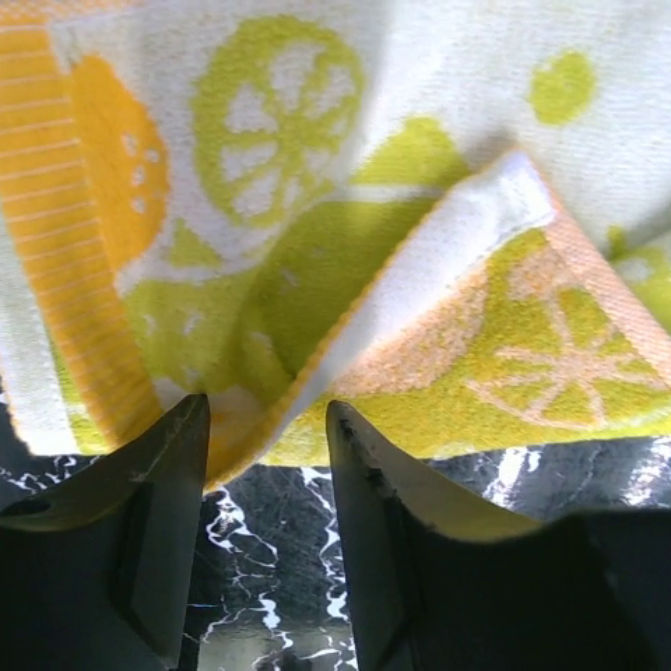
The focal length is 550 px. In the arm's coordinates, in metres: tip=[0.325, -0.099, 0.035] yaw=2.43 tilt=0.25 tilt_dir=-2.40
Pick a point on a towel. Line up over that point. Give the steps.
Towel: pixel (277, 208)
Where the gripper would land: (267, 411)
Error right in the image ~ 0.002 m
Error up in the image ~ 0.052 m
Image right, in the arm's axes = (cos(yaw), sin(yaw)) = (cos(2.43), sin(2.43)) = (-0.757, 0.653)
Image up, in the arm's axes = (-sin(yaw), cos(yaw)) = (-0.653, -0.757)
Move = error right * image right + error up * image up = 0.002 * (-0.757, 0.653) + 0.052 * (-0.653, -0.757) = (-0.035, -0.038) m
New position = tip + move = (0.325, -0.099) + (-0.035, -0.038) = (0.290, -0.137) m
Length of the move = sqrt((-0.035)**2 + (-0.038)**2) = 0.052 m
Lined up already (within 0.02 m)? 0.052 >= 0.02, so no
